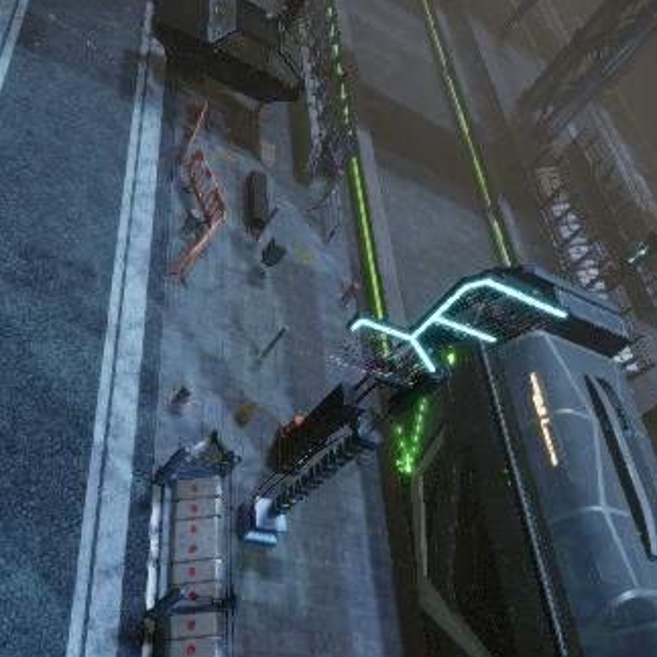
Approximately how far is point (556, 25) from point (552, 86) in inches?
730

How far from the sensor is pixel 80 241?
13244 mm

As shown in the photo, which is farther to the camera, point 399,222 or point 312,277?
point 399,222

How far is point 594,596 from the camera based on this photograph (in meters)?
10.9

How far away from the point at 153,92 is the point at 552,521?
14.3m

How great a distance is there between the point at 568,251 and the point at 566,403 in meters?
13.6

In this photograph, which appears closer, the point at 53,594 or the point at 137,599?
the point at 53,594

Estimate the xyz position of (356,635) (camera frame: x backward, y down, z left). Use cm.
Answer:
(-1101, 555, -51)

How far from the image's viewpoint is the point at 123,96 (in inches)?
666

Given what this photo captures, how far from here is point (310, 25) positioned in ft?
77.8

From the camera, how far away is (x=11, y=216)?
12670mm

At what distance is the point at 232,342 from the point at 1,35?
9.01m

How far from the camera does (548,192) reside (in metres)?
28.0

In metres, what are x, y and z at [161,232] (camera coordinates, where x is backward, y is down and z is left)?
(-14.69, -1.99, 3.71)

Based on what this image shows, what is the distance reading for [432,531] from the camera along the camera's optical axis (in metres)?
12.1

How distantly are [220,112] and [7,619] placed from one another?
47.7 feet

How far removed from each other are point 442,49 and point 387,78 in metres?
6.52

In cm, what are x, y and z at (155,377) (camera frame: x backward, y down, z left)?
(-1216, 98, 329)

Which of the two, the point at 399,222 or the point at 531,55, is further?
the point at 531,55

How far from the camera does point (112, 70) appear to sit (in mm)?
17352

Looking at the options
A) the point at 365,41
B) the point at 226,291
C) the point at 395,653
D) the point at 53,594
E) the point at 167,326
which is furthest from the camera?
the point at 365,41

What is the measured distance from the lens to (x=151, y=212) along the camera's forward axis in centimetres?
1491

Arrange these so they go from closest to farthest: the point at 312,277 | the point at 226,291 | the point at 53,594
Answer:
the point at 53,594
the point at 226,291
the point at 312,277
